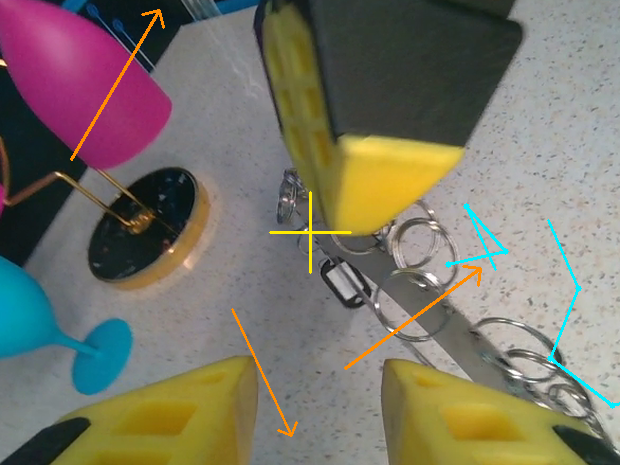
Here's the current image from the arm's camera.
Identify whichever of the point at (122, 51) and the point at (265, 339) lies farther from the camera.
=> point at (265, 339)
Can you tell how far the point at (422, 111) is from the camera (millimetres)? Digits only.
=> 96
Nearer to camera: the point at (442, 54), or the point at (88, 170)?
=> point at (442, 54)
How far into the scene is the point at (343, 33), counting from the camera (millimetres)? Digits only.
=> 85
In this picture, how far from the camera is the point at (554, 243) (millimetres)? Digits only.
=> 286
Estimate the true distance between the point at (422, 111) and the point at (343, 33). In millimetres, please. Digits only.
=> 26
